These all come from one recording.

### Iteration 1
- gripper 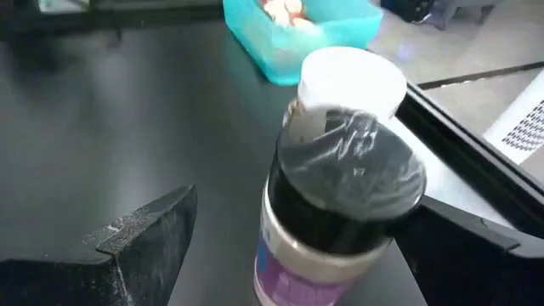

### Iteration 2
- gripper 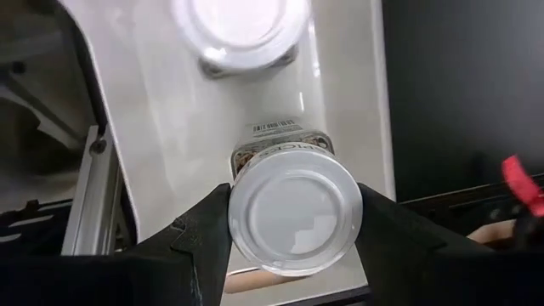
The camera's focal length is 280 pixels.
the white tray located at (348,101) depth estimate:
217 mm
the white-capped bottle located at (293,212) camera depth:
92 mm
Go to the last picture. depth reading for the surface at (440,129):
238 mm
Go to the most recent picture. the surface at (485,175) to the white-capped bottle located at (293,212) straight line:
243 mm
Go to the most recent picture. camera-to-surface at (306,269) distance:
94 mm
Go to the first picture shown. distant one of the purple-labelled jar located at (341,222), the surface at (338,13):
the surface at (338,13)
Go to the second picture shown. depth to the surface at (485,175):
247 mm
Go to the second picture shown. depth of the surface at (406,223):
75 mm
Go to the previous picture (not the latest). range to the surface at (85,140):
217 mm
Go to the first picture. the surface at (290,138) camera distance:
83 mm
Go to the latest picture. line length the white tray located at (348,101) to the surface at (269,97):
62 mm
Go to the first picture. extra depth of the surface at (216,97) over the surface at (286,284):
166 mm
